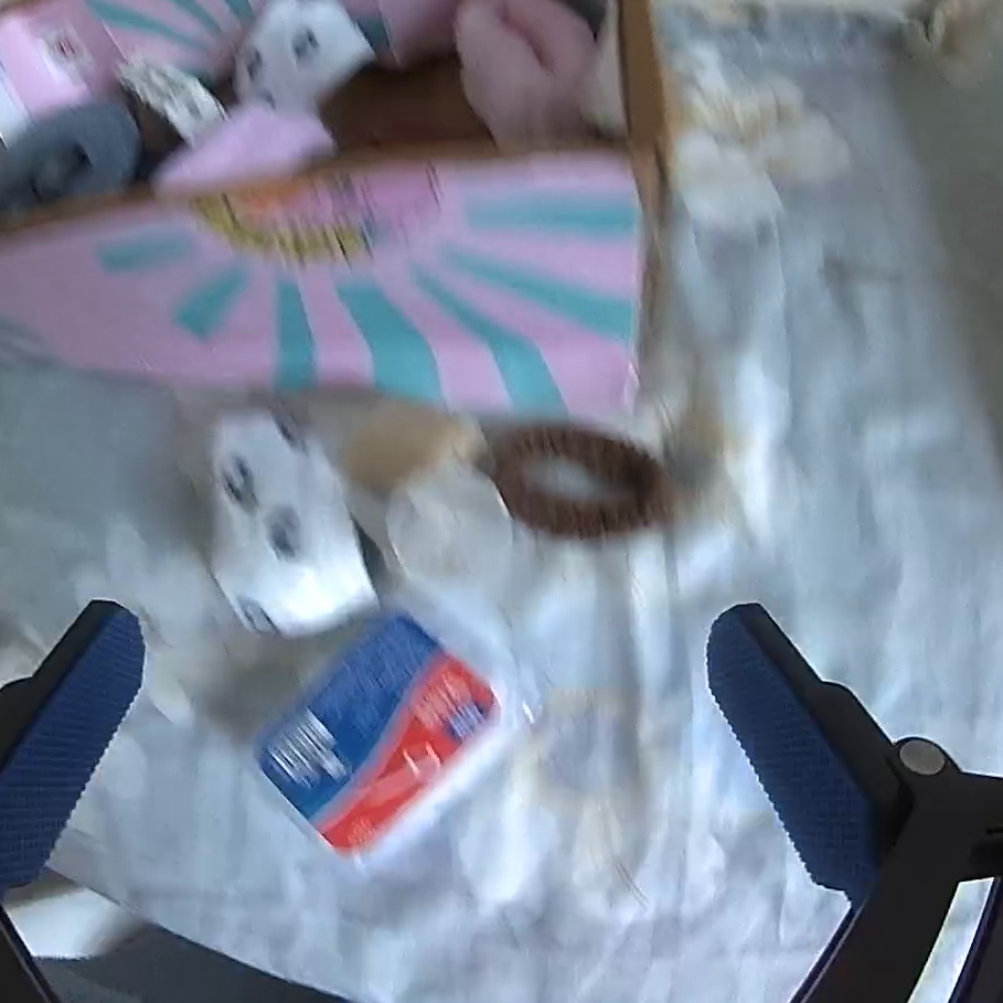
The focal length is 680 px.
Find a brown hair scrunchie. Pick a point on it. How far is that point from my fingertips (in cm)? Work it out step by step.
Where the fingertips would meet: pixel (426, 595), depth ≈ 12.9 cm
Brown hair scrunchie: pixel (626, 467), depth ≈ 19.3 cm
Ahead = object depth - fingertip depth = 19.3 - 12.9 = 6.4 cm
Right of the fingertips ≈ 5.9 cm
Down from the fingertips ≈ -1.9 cm
Total distance = sqrt(ahead^2 + right^2 + down^2) = sqrt(6.4^2 + 5.9^2 + (-1.9)^2) = 8.9 cm
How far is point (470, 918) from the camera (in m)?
0.150
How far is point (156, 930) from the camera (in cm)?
16.3
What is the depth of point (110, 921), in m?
0.165
